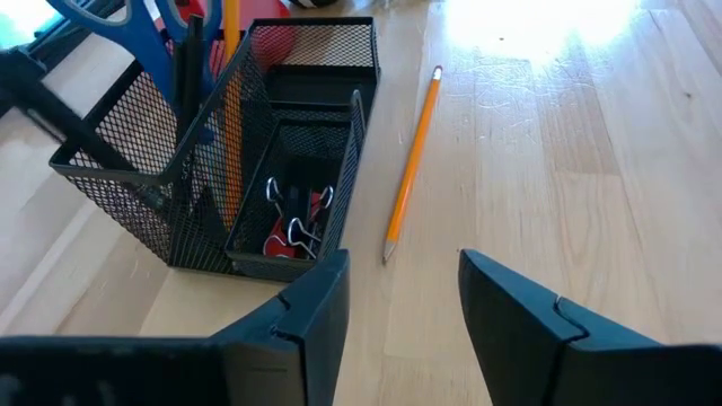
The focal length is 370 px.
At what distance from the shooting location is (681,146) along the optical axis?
251 mm

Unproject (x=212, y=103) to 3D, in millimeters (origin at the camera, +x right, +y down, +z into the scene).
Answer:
(-70, -48, 168)

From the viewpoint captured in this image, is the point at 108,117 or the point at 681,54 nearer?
the point at 108,117

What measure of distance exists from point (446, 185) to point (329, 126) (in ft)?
0.285

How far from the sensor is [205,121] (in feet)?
0.544

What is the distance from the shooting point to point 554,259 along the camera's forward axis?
21.0 cm

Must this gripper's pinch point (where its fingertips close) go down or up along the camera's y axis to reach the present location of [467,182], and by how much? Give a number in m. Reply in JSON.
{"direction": "up", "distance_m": 0.036}

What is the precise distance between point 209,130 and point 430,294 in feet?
0.470

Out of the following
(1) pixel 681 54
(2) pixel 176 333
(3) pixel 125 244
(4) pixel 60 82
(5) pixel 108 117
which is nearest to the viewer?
(5) pixel 108 117

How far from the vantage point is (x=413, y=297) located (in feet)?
0.669

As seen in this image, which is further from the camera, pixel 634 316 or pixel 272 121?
pixel 272 121

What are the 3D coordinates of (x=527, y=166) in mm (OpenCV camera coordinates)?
(113, -28, 251)

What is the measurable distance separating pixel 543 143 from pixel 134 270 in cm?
28.8

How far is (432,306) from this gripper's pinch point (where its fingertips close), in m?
0.101

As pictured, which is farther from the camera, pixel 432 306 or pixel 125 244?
pixel 125 244

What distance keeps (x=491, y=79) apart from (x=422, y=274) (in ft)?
0.625

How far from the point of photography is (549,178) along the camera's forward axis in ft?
0.798

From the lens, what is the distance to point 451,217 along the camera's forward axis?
23.2 centimetres

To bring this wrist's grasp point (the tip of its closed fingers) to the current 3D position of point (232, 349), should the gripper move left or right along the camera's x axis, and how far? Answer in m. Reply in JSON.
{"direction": "left", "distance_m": 0.026}

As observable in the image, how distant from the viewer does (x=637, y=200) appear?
229mm

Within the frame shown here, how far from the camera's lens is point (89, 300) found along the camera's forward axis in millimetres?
217

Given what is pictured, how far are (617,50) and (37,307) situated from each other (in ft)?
1.559

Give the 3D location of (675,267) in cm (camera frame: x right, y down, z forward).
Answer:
(17.4, 3.4, 20.2)

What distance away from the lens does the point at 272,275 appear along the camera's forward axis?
205 mm

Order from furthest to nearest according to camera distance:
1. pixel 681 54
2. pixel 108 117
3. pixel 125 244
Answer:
pixel 681 54 > pixel 125 244 > pixel 108 117

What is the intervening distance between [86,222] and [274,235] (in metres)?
0.146

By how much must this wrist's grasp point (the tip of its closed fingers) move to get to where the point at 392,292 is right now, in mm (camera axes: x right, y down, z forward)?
(6, 29, 96)
